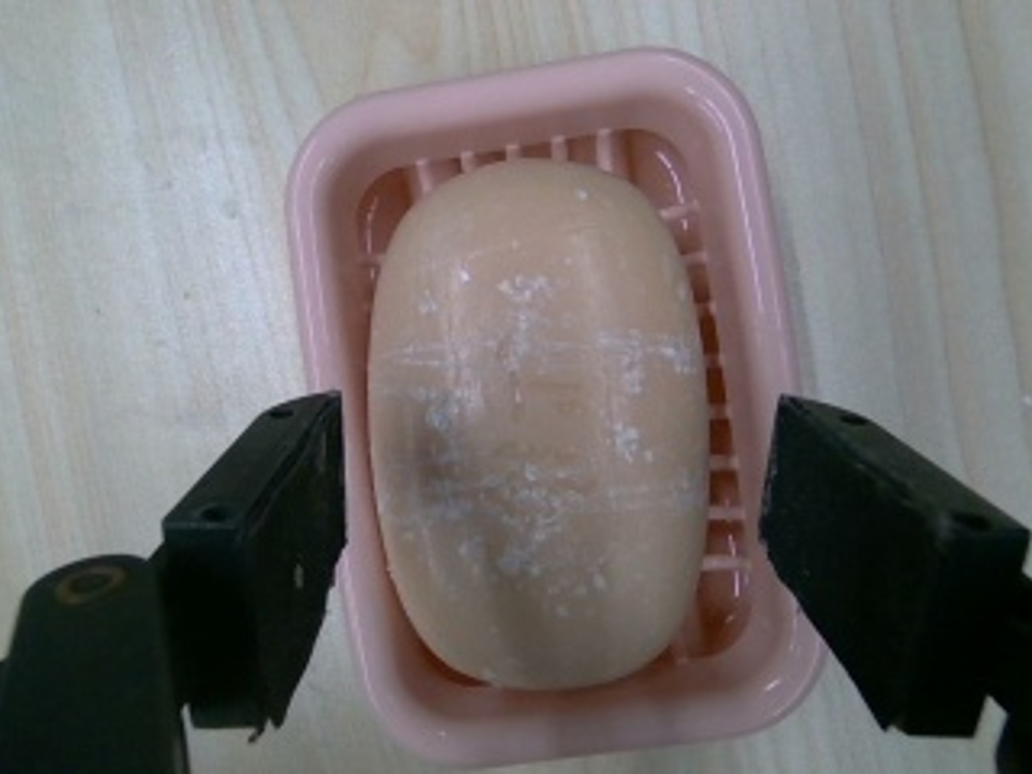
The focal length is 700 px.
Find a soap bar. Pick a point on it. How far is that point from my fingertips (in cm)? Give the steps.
Where the fingertips would meet: pixel (541, 427), depth ≈ 11.2 cm
Soap bar: pixel (540, 440), depth ≈ 10.9 cm
Forward = object depth - fingertip depth = 10.9 - 11.2 = -0.3 cm
Right of the fingertips ≈ 0.0 cm
Down from the fingertips ≈ 0.2 cm
Distance = sqrt(forward^2 + right^2 + down^2) = sqrt((-0.3)^2 + 0.0^2 + 0.2^2) = 0.4 cm
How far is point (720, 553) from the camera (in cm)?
13.7
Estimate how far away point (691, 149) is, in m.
0.124
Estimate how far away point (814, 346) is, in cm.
15.0
